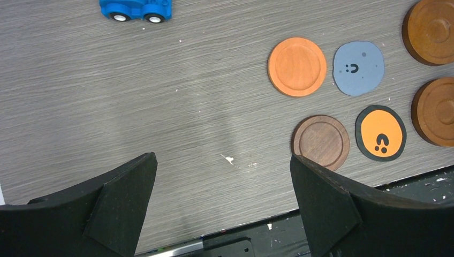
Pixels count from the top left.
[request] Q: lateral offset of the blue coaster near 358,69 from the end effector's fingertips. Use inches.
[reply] That's 8.2 inches right.
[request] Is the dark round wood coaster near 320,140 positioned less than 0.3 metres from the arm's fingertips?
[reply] yes
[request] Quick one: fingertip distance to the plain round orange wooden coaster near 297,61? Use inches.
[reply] I estimate 10.0 inches.
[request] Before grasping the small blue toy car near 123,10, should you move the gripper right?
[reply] no
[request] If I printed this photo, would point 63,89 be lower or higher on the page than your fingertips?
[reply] In the photo, point 63,89 appears higher than the fingertips.
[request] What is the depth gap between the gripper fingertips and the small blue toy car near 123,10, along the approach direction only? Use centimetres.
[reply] 23.8 centimetres more.
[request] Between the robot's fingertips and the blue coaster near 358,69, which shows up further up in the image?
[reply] The blue coaster near 358,69 is further up in the image.
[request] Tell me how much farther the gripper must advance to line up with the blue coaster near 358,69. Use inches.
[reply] Around 8.5 inches to go.
